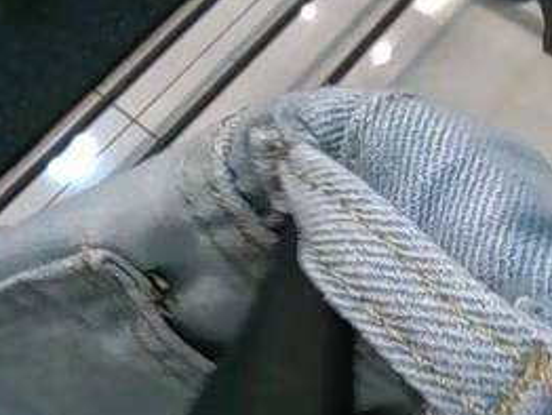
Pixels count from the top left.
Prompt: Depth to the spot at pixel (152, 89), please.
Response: That's 44.6 in.

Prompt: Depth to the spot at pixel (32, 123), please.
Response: That's 45.1 in.

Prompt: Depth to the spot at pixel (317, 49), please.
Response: That's 42.9 in.

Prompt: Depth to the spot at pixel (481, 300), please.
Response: That's 2.6 in.

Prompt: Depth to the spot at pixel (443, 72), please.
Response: That's 40.8 in.

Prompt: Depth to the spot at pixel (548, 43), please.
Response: That's 39.1 in.

